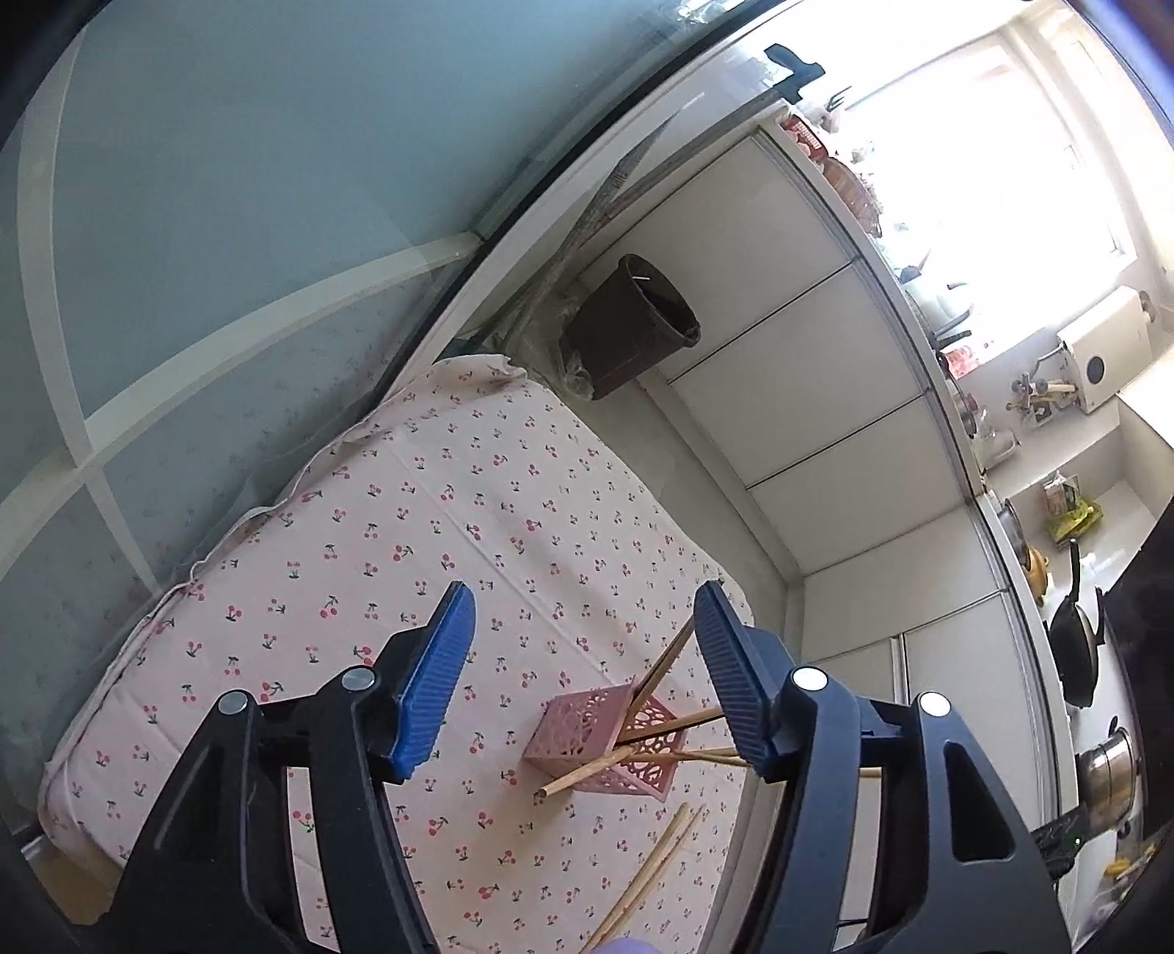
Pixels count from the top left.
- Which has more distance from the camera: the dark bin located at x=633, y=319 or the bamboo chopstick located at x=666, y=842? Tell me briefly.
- Looks like the dark bin.
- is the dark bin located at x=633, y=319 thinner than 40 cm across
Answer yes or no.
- Yes
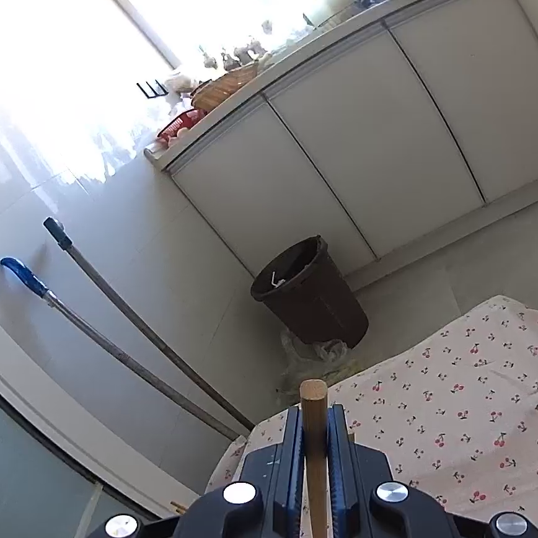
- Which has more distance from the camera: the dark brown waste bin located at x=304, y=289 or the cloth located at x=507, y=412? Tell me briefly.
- Looks like the dark brown waste bin.
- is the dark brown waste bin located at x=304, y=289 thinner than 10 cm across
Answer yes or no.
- No
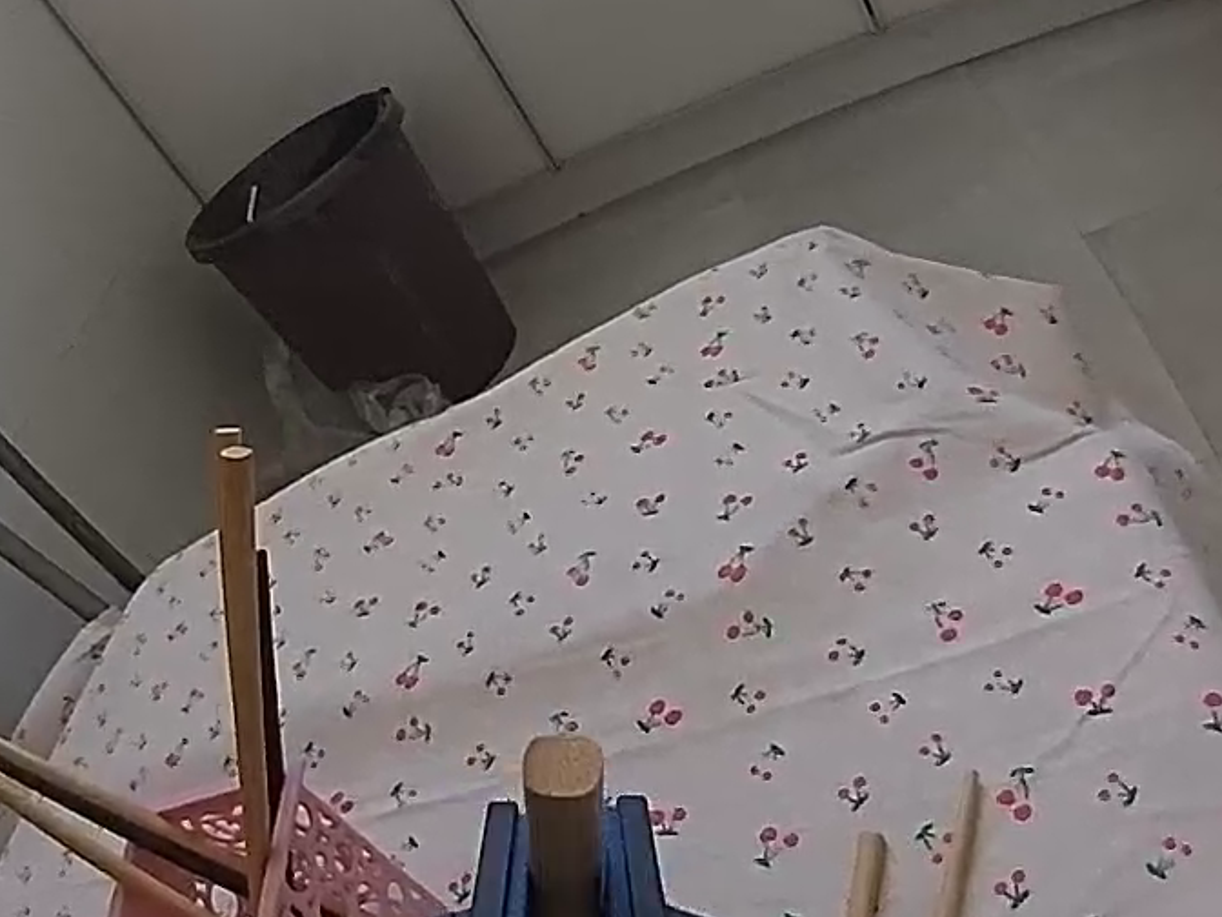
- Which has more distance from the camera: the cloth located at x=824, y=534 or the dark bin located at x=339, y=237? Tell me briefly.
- Looks like the dark bin.
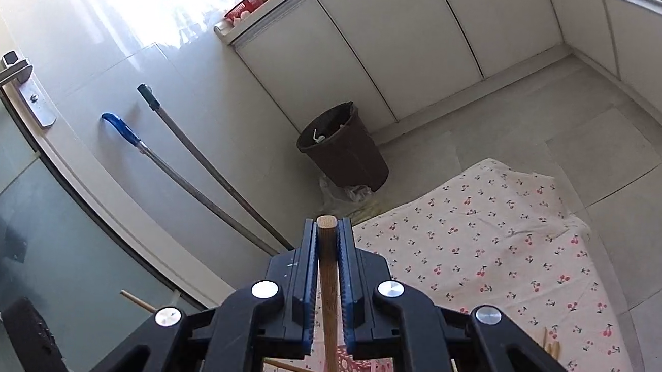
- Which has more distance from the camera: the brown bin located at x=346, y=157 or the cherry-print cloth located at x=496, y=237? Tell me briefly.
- Looks like the brown bin.
